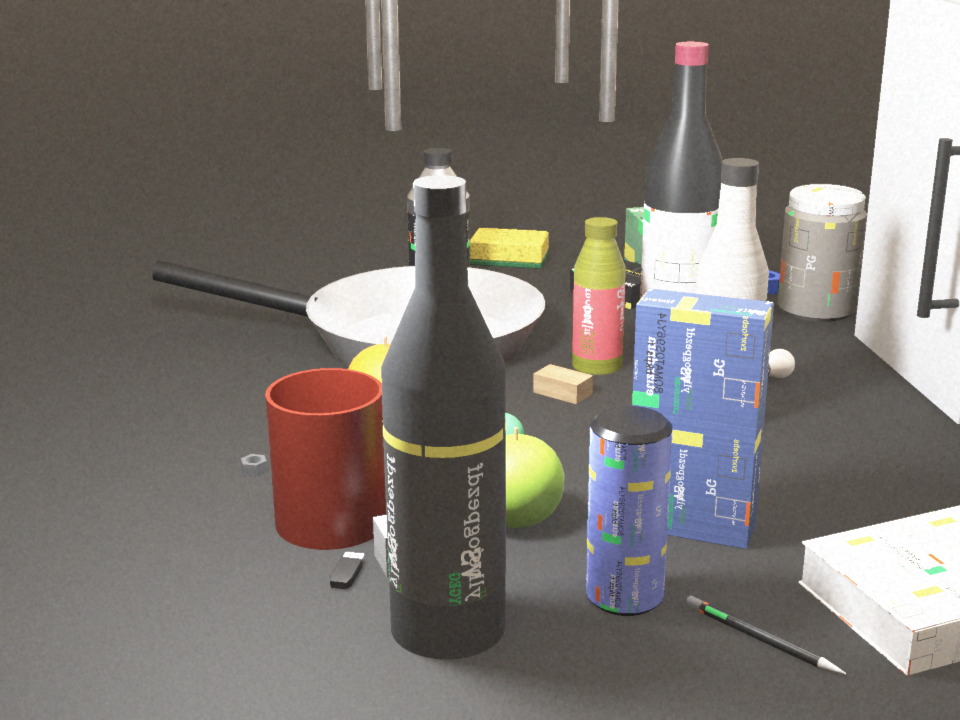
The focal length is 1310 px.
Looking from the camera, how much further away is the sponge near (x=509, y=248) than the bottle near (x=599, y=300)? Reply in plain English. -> by 32.6 cm
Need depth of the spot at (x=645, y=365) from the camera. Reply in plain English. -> Looks like 93.5 cm.
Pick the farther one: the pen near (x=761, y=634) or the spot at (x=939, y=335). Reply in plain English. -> The spot at (x=939, y=335) is further.
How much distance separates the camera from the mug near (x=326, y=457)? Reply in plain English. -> 93.5 cm from the camera.
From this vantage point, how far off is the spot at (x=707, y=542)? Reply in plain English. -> The camera is 96.9 cm from the spot at (x=707, y=542).
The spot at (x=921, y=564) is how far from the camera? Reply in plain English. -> 87.6 cm or so.
